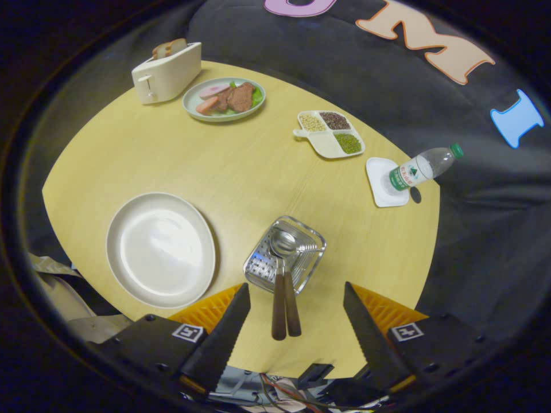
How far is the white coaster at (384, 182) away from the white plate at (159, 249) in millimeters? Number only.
492
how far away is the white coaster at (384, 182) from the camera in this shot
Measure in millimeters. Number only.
383
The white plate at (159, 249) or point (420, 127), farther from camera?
point (420, 127)
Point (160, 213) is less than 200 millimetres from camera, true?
Nope.
